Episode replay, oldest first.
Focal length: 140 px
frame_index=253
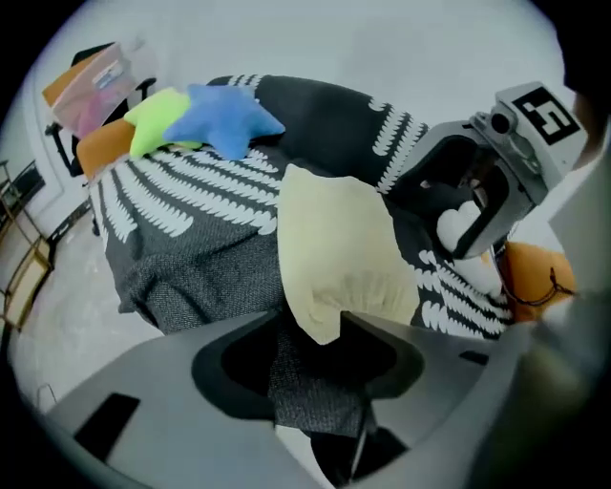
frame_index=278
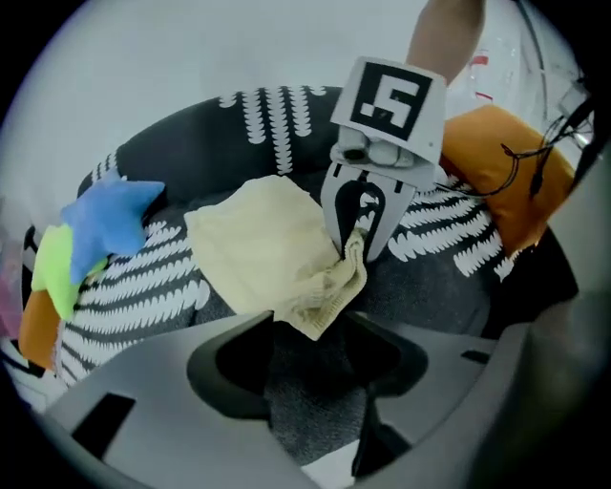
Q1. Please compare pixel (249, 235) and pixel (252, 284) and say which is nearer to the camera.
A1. pixel (252, 284)

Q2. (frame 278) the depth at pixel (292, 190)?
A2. 281 millimetres

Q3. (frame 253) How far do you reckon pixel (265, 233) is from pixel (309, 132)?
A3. 407 millimetres

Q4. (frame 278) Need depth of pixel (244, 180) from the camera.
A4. 396 millimetres

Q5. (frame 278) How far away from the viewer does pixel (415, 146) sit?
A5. 78 millimetres

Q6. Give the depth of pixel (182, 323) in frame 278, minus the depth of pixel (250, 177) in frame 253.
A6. -166 millimetres

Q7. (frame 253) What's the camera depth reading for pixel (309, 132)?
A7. 403 millimetres

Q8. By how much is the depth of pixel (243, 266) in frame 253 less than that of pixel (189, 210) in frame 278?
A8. 149 millimetres

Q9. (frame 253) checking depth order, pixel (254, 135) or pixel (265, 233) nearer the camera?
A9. pixel (265, 233)

